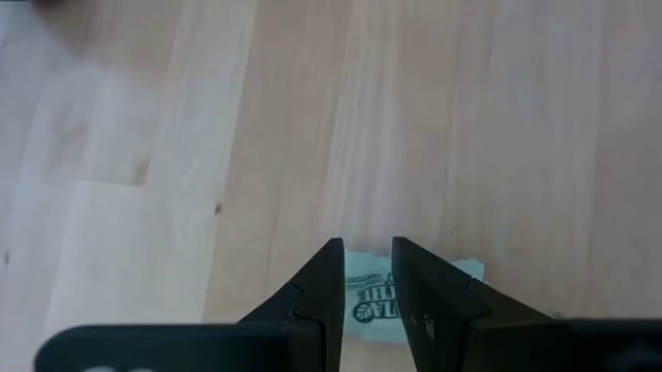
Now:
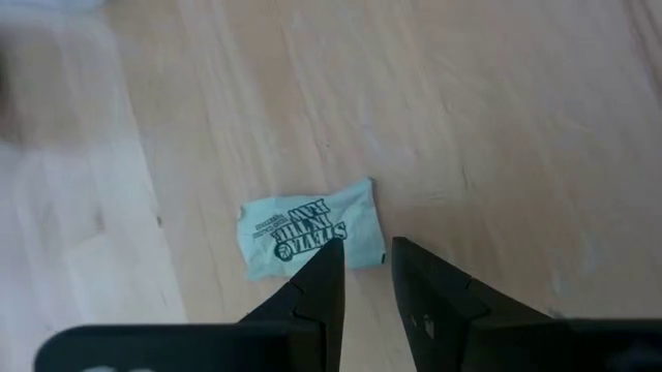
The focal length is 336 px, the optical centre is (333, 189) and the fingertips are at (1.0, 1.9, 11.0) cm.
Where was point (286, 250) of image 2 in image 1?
[365, 311]
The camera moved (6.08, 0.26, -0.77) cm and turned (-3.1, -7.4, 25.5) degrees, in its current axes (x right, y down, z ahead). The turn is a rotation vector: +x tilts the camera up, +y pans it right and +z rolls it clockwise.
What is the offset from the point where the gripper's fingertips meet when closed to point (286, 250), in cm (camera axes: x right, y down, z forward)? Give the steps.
Same point in image 1: (365, 311)
Lens distortion: small
Without the rotation = (365, 311) rotated by (3.1, 7.4, -25.5) degrees = (454, 259)
Disparity in x = 454 - 286 = 168 px
Pixels from centre = 454 - 333 = 121 px
Depth = (focal length * move right - pixels from centre * move ahead) / disparity = (336 * 6.08 - 121 * (-0.77)) / 168 = (2042.88 - (-93.17)) / 168 = 2136.05 / 168 = 12.7 cm
Right of the camera = (x - centre x) * depth / focal length = (286 - 333) * 12.7 / 336 = -1.8 cm
Down from the camera = (y - centre y) * depth / focal length = (250 - 189) * 12.7 / 336 = 2.3 cm
Offset = (right, down, depth) - fingertips = (-1.8, 2.3, 12.7) - (1.0, 1.9, 11.0) = (-2.8, 0.4, 1.7) cm
Would the fingertips close on that exact spot? maybe
